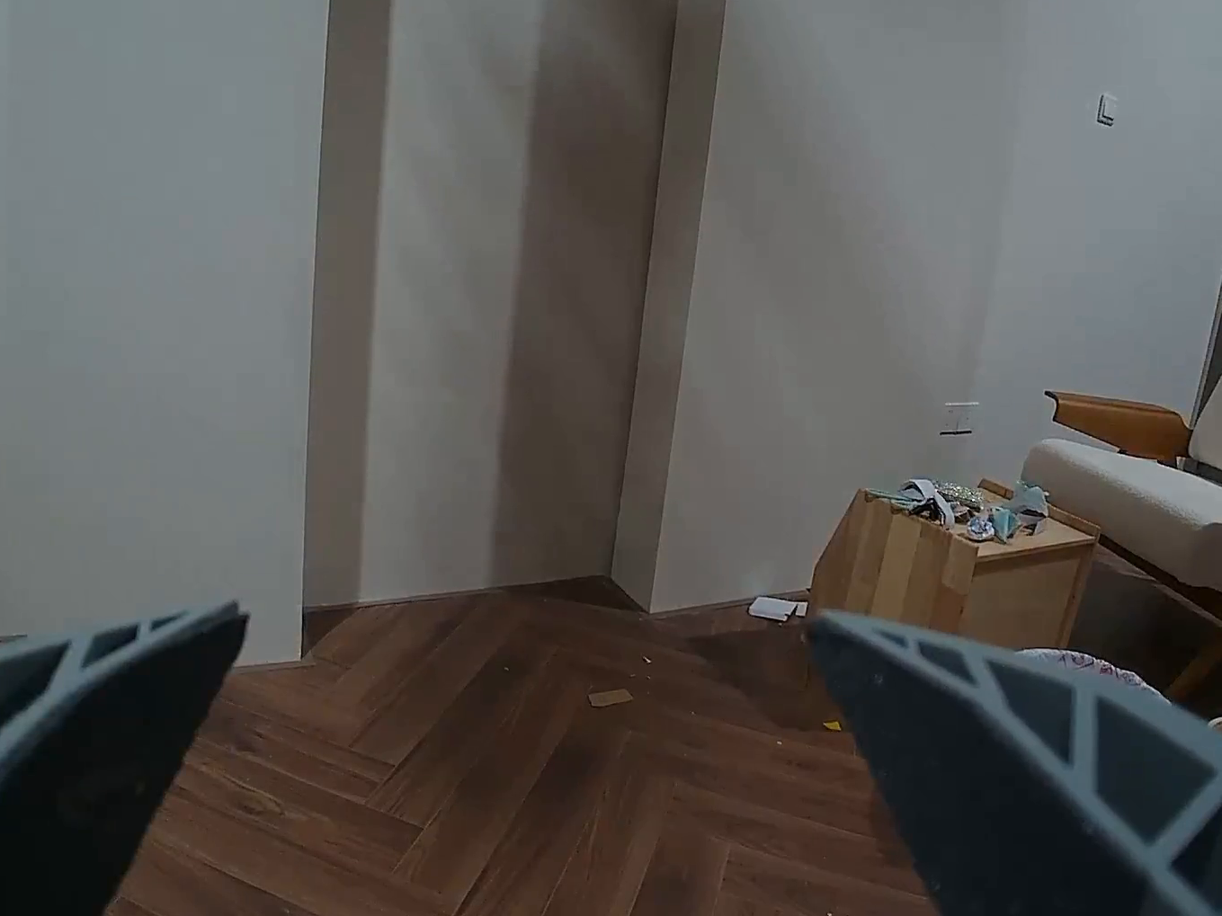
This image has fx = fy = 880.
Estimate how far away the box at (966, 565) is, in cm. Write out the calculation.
Real span ≈ 51.5 cm
Edge pixels: (828, 542), (1083, 585)
Span in the image = √((1083 - 828)² + (585 - 542)²) = 259 px
Depth = focal length × real span / span in the image = 880 × 51.5 / 259 = 175.0 cm
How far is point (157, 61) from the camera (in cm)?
134.6
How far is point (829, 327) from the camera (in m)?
2.048
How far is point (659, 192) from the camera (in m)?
1.961
